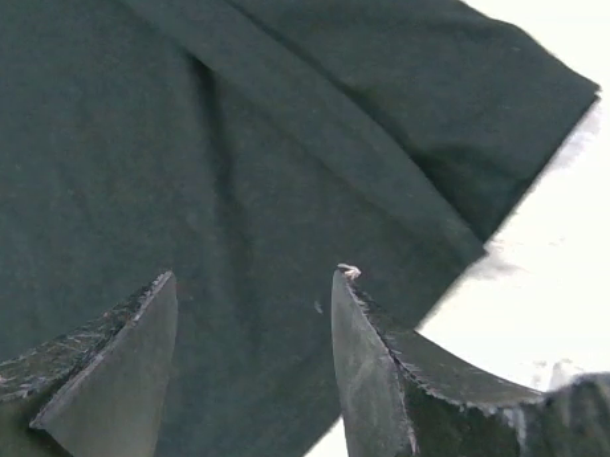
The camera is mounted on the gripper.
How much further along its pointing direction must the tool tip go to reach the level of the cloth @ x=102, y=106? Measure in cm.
14.0
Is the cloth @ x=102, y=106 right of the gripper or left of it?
left
